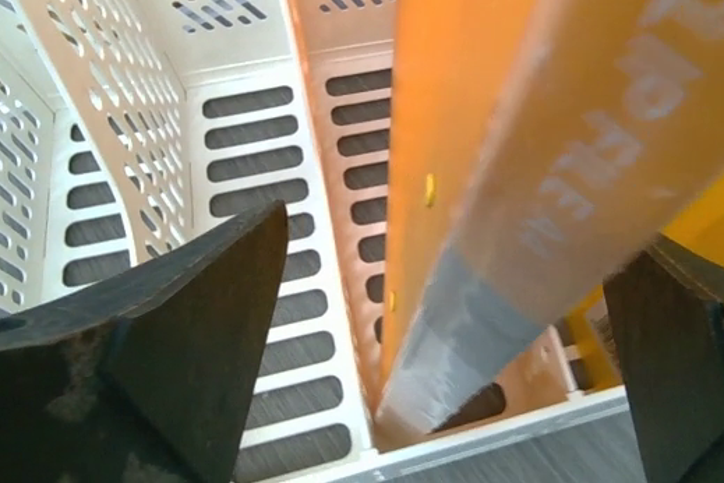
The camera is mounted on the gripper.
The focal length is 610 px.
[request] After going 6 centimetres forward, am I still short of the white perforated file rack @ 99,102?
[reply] Yes
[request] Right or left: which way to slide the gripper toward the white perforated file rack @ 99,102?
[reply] Left, I think.
